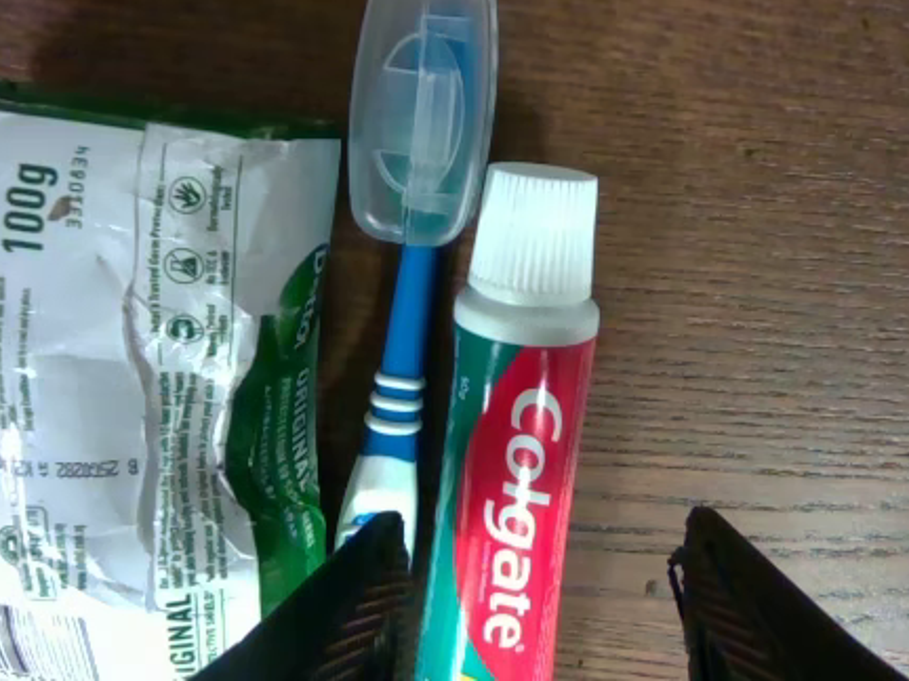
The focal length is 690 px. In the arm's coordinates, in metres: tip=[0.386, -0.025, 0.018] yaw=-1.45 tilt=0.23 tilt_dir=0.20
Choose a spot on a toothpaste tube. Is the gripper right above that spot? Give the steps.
Toothpaste tube: at (529, 316)
Spot straight below the gripper: (547, 521)
Gap right in the image ≈ -0.002 m
Gap up in the image ≈ 0.031 m
Image right, in the arm's axes = (cos(yaw), sin(yaw)) = (cos(-1.45), sin(-1.45)) = (0.121, -0.993)
Image up, in the arm's axes = (-sin(yaw), cos(yaw)) = (0.993, 0.121)
Move = gap right · image right + gap up · image up = -0.002 · (0.121, -0.993) + 0.031 · (0.993, 0.121) = (0.031, 0.006) m
New position = tip + move = (0.386, -0.025) + (0.031, 0.006) = (0.417, -0.019) m
Length of the move = √(0.031² + 0.006²) = 0.032 m
Lined up (within 0.02 m)? 0.032 ≥ 0.02, so no
